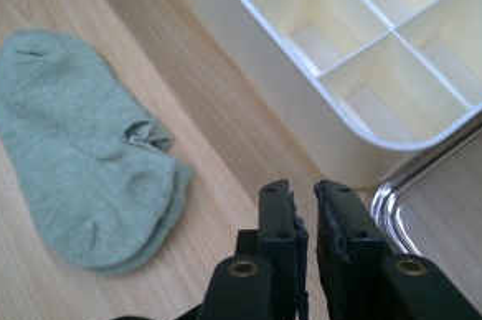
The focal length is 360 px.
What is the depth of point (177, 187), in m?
0.203
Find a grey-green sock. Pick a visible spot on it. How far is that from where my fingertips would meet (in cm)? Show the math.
Where the fingertips would meet: at (301, 212), depth ≈ 11.2 cm
Grey-green sock: at (103, 180), depth ≈ 19.8 cm
Ahead = object depth - fingertip depth = 19.8 - 11.2 = 8.6 cm
Right of the fingertips ≈ -10.3 cm
Down from the fingertips ≈ -1.1 cm
Straight-line distance = sqrt(ahead^2 + right^2 + down^2) = sqrt(8.6^2 + (-10.3)^2 + (-1.1)^2) = 13.5 cm
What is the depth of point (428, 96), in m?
0.188
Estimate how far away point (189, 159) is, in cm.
21.1
